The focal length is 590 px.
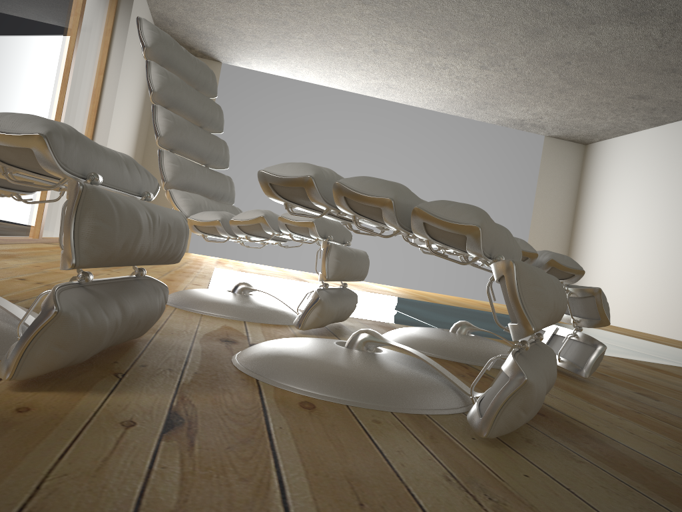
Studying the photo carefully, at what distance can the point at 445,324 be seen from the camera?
125 inches

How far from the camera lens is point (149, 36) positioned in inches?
80.9

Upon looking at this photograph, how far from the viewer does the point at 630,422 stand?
133 centimetres

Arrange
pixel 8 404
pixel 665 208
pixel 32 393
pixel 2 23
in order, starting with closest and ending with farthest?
pixel 8 404, pixel 32 393, pixel 2 23, pixel 665 208

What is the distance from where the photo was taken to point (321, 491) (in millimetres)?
649

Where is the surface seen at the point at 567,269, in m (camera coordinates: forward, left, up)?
(1.84, -0.70, -0.10)

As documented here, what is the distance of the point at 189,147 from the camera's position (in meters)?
2.19

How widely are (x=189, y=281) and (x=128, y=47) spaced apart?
10.6 ft

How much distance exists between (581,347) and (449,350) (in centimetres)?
43

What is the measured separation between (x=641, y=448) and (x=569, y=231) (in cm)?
785

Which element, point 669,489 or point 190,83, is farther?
point 190,83

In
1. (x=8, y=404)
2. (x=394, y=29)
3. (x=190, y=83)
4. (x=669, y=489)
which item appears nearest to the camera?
(x=8, y=404)

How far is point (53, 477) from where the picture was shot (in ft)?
1.88

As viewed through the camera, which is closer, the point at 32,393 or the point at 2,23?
the point at 32,393

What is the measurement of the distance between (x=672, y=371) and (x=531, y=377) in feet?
7.09

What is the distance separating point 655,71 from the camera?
5.47m

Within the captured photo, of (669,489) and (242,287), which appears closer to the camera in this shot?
(669,489)

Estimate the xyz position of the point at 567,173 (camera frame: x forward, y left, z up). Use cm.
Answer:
(844, -323, 92)

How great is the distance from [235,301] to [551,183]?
727cm

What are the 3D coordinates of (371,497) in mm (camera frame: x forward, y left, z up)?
(656, -34, -287)

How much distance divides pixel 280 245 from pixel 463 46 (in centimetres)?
405

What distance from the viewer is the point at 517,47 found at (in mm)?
5468

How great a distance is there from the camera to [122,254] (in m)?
0.92
